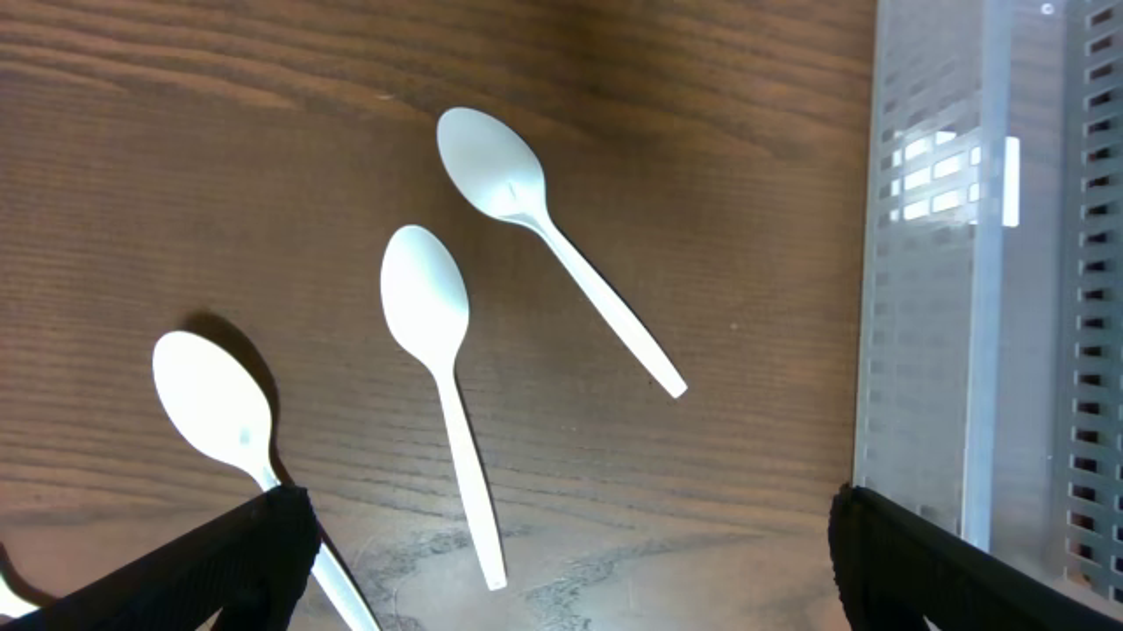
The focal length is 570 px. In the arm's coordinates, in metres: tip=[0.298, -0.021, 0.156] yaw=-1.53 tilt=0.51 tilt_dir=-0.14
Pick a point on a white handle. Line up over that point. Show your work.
White handle: at (465, 458)
Where the gripper would land: (525, 405)
Error right in the picture ≈ -0.026 m
Error up in the picture ≈ -0.024 m
Picture right, in the arm's axes = (cos(yaw), sin(yaw)) = (cos(-1.53), sin(-1.53)) = (0.041, -0.999)
Picture up, in the arm's axes = (-sin(yaw), cos(yaw)) = (0.999, 0.041)
Move = error right · picture right + error up · picture up = -0.026 · (0.041, -0.999) + (-0.024) · (0.999, 0.041) = (-0.025, 0.025) m
Target = tip + move = (0.298, -0.021) + (-0.025, 0.025) = (0.273, 0.004) m
Distance to move = √((-0.025)² + 0.025²) = 0.035 m
Lined up before moving (within 0.02 m)? 0.035 ≥ 0.02, so no
